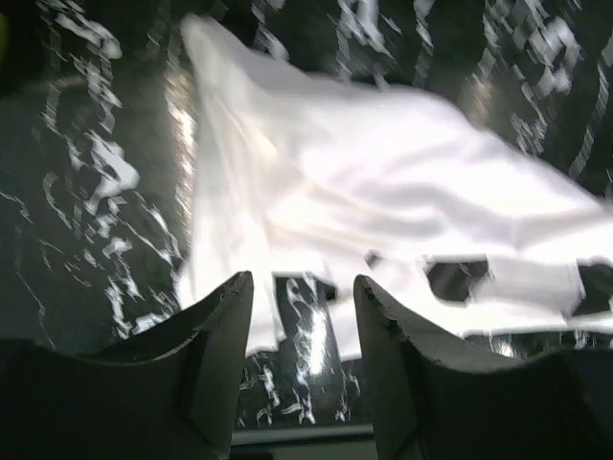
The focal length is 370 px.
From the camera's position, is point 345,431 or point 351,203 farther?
point 345,431

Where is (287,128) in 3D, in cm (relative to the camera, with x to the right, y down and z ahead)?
(-1.2, -6.3, 22.3)

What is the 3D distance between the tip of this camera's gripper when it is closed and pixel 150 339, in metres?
0.078

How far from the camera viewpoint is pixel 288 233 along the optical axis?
0.263 metres

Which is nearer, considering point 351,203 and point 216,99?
point 216,99

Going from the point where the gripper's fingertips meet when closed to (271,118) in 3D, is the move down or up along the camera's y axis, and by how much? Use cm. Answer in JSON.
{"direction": "up", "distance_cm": 8.8}

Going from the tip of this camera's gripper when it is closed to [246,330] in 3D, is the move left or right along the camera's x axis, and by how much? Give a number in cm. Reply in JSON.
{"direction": "left", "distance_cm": 2.0}

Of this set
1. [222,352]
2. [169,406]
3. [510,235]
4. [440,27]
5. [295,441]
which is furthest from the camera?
[295,441]

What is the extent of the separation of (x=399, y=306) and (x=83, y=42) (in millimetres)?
229

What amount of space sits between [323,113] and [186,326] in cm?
17.1

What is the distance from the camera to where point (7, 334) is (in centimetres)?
31.0

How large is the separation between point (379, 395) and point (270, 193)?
163 millimetres

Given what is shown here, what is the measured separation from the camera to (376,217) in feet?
0.855

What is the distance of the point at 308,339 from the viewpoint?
34.9 centimetres

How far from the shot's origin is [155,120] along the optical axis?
0.778ft

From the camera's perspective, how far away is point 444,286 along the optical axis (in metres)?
0.302

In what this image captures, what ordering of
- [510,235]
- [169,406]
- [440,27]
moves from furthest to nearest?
[510,235] → [440,27] → [169,406]

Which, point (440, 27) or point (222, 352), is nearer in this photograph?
point (222, 352)

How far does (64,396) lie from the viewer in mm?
40

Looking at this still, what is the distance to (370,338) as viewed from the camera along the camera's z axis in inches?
4.48

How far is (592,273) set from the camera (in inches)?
12.77

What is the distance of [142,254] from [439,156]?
0.228 m

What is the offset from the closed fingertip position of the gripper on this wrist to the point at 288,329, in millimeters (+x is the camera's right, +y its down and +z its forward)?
(-15, 67, 190)

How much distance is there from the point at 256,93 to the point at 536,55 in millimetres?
185

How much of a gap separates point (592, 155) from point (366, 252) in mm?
190

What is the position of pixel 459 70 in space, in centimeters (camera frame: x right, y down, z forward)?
(9.8, -10.6, 24.1)

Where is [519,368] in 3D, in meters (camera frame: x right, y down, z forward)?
(0.023, 0.015, 0.041)
